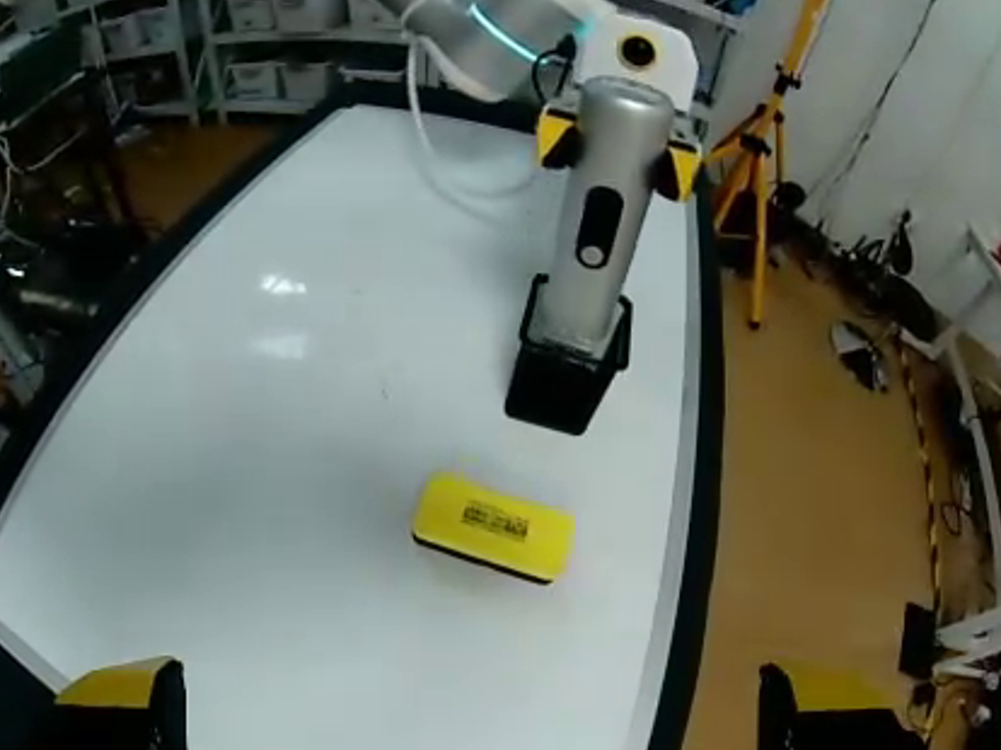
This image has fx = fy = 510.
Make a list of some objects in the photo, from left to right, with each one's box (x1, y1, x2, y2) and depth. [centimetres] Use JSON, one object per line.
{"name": "white storage bin", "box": [225, 60, 280, 99], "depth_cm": 185.5}
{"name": "white storage bin", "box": [280, 60, 334, 104], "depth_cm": 182.9}
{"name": "yellow whiteboard eraser", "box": [411, 472, 573, 583], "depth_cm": 35.3}

